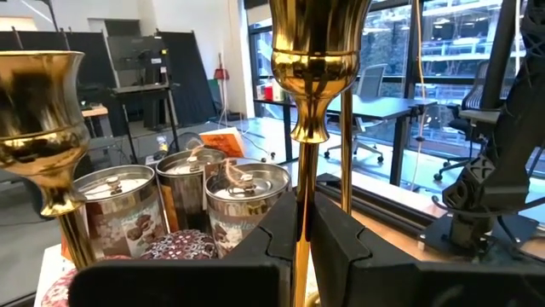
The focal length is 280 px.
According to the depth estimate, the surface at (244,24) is 4.88 m from the camera.
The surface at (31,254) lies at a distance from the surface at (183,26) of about 4.10 m.
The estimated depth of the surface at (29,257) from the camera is 2.00 m.
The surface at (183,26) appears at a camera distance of 4.80 m.
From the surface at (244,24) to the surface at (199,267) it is 5.41 m.
